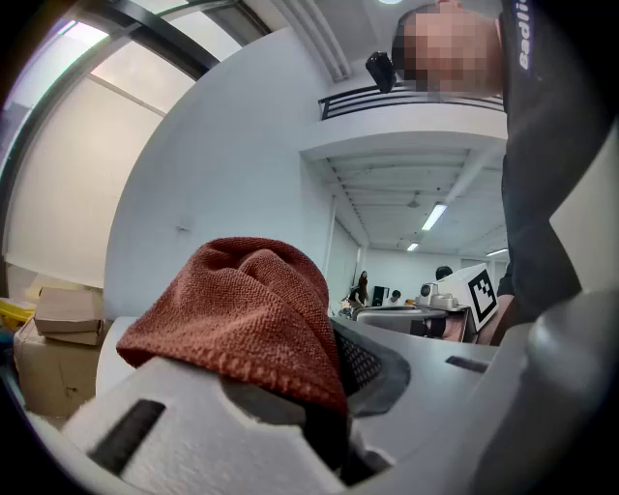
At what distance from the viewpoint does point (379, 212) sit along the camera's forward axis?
2869 mm

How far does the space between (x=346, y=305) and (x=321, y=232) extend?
2.268 metres

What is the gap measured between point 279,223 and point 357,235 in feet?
9.838

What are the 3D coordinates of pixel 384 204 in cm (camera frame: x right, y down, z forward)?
(141.9, -79.9, 255.0)

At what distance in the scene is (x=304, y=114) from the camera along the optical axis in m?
1.431

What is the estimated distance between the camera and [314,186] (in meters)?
1.803

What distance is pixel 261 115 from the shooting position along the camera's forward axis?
0.947 m

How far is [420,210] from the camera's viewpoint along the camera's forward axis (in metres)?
2.358

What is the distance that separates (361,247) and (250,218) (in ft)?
13.535

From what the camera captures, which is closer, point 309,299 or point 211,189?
point 309,299

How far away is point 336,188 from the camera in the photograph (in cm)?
224.9

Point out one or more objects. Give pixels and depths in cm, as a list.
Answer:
- cloth (242, 300): 7.1 cm

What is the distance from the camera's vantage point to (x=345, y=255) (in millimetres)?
3519

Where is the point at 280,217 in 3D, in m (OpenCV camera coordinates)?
(-0.273, -0.268, 1.305)

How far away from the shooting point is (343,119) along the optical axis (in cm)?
120.6

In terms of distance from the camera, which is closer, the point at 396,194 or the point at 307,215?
the point at 307,215

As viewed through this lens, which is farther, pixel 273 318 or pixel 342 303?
pixel 342 303

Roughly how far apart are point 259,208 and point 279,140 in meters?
0.696
